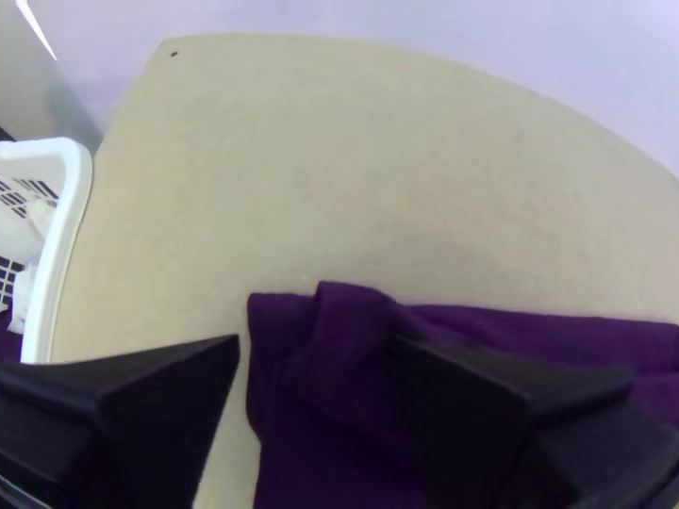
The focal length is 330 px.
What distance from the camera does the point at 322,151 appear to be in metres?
0.191

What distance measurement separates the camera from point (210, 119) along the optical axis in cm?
19.5

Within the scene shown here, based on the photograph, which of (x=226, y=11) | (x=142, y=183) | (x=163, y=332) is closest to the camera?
(x=163, y=332)

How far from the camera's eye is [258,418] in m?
0.139

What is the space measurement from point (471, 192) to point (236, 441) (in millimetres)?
197

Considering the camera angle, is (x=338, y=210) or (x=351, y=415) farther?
(x=338, y=210)

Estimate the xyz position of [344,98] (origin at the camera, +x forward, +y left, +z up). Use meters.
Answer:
(0.204, -0.005, 0.106)

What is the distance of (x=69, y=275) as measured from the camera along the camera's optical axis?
0.158 metres

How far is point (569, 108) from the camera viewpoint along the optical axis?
228 millimetres

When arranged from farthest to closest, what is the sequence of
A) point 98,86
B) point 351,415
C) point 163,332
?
1. point 98,86
2. point 163,332
3. point 351,415

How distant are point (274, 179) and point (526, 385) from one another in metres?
0.166

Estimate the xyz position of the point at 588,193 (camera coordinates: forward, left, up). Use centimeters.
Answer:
(20.1, -20.1, 4.9)

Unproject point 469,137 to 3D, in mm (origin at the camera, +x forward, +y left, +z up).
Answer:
(203, -91, 81)

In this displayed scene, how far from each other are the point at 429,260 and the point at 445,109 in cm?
11.4

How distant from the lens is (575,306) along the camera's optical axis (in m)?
0.174

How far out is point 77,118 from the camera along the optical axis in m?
0.502

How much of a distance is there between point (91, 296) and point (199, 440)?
0.144 meters

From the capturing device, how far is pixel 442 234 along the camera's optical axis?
7.11 inches

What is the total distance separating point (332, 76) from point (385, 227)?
0.397 feet

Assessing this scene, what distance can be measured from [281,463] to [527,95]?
1.043ft

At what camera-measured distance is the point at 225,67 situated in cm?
21.0

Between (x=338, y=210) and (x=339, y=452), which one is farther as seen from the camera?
(x=338, y=210)
